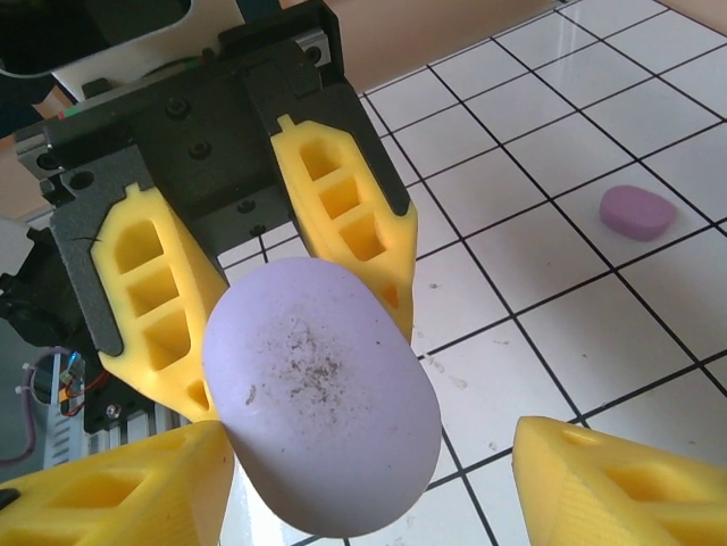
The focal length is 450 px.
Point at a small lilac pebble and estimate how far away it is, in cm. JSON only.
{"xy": [637, 213], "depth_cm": 40.0}
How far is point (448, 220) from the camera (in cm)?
47.7
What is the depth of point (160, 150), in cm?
12.9
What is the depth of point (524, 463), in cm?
8.8
